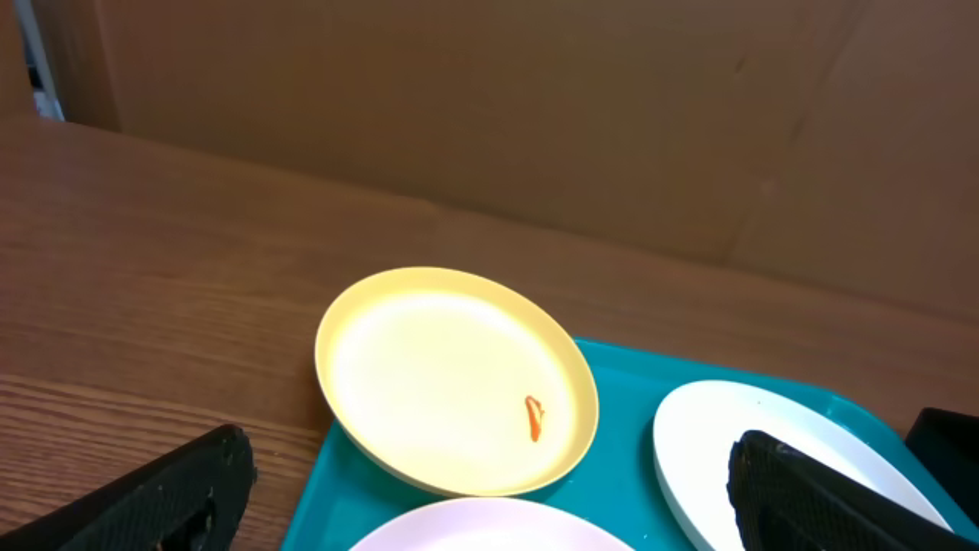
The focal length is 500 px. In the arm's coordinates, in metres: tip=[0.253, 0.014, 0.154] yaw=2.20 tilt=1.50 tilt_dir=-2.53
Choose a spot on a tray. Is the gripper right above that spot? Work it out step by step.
Tray: pixel (355, 496)
Where the gripper would land: below the image
Error right in the image ≈ -0.033 m
Error up in the image ≈ 0.099 m
Image right, in the arm's axes = (cos(yaw), sin(yaw)) = (cos(2.20), sin(2.20)) = (-0.589, 0.808)
Image up, in the arm's axes = (-sin(yaw), cos(yaw)) = (-0.808, -0.589)
Move = error right * image right + error up * image up = -0.033 * (-0.589, 0.808) + 0.099 * (-0.808, -0.589) = (-0.061, -0.085) m
Goal = tip + move = (0.253, 0.014) + (-0.061, -0.085) = (0.192, -0.071) m
Length of the move = sqrt((-0.061)^2 + (-0.085)^2) = 0.105 m
Lined up (within 0.02 m)? 0.105 >= 0.02, so no
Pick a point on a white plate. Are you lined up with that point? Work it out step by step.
White plate: pixel (709, 410)
Where the gripper would land: below the image
Error right in the image ≈ 0.199 m
Error up in the image ≈ 0.199 m
Image right, in the arm's axes = (cos(yaw), sin(yaw)) = (cos(2.20), sin(2.20)) = (-0.589, 0.808)
Image up, in the arm's axes = (-sin(yaw), cos(yaw)) = (-0.808, -0.589)
Move = error right * image right + error up * image up = 0.199 * (-0.589, 0.808) + 0.199 * (-0.808, -0.589) = (-0.278, 0.044) m
Goal = tip + move = (0.253, 0.014) + (-0.278, 0.044) = (-0.025, 0.058) m
Length of the move = sqrt((-0.278)^2 + 0.044^2) = 0.281 m
Lined up (within 0.02 m)? 0.281 >= 0.02, so no
